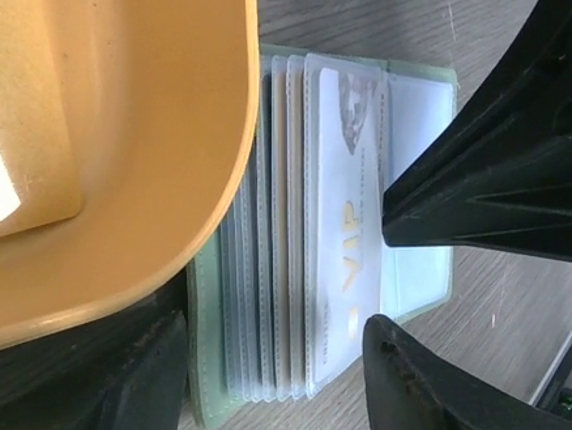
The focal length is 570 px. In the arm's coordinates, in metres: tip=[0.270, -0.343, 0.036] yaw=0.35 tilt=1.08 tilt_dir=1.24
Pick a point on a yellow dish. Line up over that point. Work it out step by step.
Yellow dish: at (148, 1)
Spot straight below the gripper: (266, 321)
Gap right in the picture ≈ -0.038 m
Gap up in the picture ≈ 0.071 m
Picture right, in the arm's axes = (cos(yaw), sin(yaw)) = (cos(0.35), sin(0.35)) = (0.939, 0.343)
Picture up, in the arm's axes = (-sin(yaw), cos(yaw)) = (-0.343, 0.939)
Move = gap right * picture right + gap up * picture up = -0.038 * (0.939, 0.343) + 0.071 * (-0.343, 0.939) = (-0.060, 0.054) m
Goal = tip + move = (0.270, -0.343) + (-0.060, 0.054) = (0.210, -0.289) m
Length of the move = sqrt((-0.060)^2 + 0.054^2) = 0.081 m
Lined up to begin with (within 0.02 m)? 0.081 >= 0.02, so no
